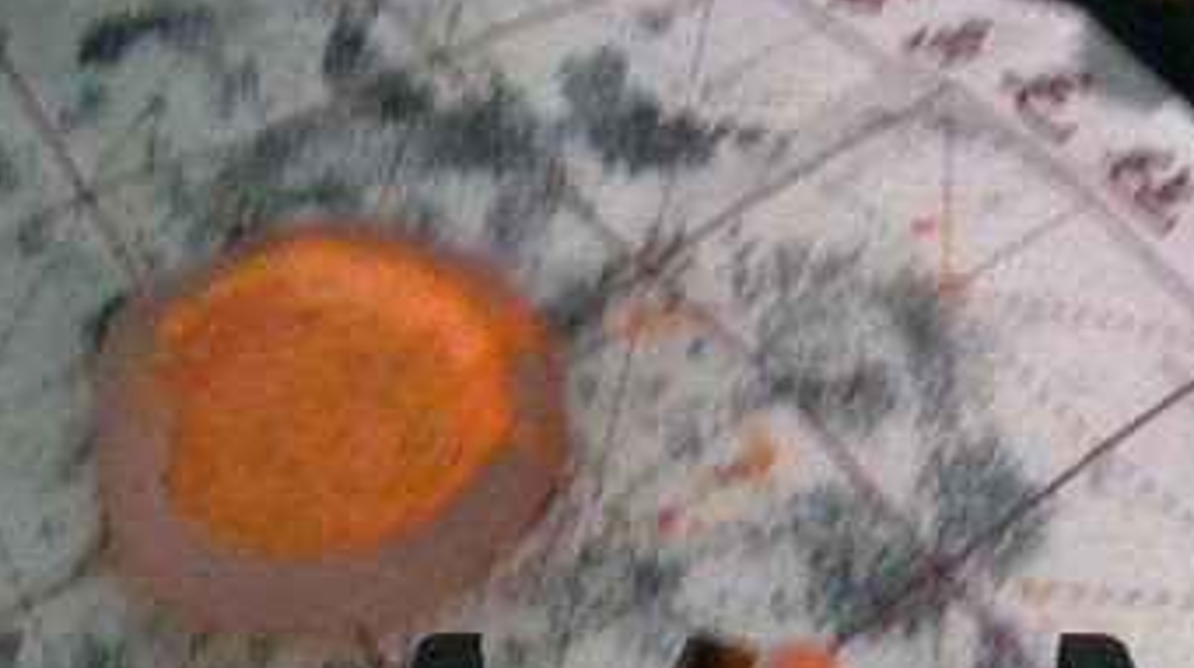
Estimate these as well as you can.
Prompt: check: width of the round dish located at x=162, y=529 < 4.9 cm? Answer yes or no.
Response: No.

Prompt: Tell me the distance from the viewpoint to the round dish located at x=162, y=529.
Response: 0.26 m.

